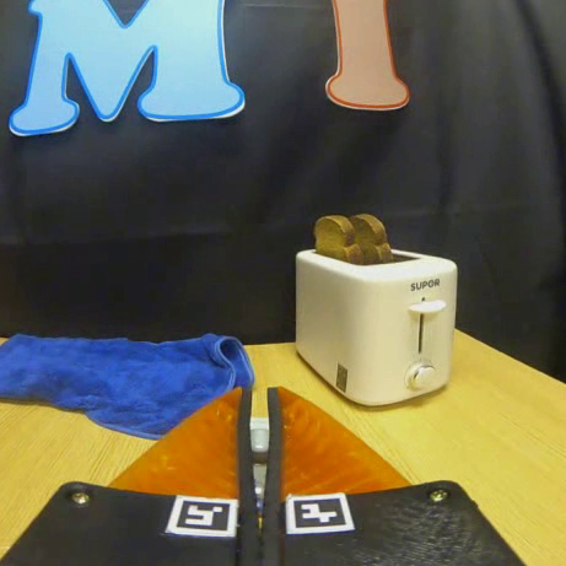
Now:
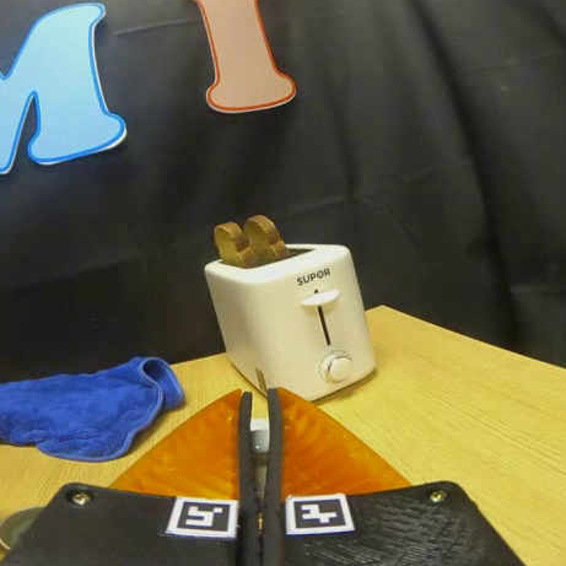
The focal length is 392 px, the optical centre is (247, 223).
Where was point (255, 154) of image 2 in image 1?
[360, 152]
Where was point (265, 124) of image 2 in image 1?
[375, 125]
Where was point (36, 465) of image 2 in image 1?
[85, 436]
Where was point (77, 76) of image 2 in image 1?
[201, 40]
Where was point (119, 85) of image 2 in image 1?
[242, 57]
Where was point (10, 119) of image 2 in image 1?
[124, 69]
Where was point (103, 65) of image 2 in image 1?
[229, 34]
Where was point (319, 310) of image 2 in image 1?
[421, 317]
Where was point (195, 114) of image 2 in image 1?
[311, 102]
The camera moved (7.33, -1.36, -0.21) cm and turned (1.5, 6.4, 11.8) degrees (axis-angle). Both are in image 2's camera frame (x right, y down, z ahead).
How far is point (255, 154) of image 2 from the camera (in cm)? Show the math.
Same point in image 1: (360, 152)
Lens distortion: too large to triangulate
Depth by eye ≈ 60.4 cm
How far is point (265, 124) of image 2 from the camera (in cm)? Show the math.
Same point in image 1: (375, 125)
Lens distortion: too large to triangulate
Depth by eye ≈ 61.2 cm
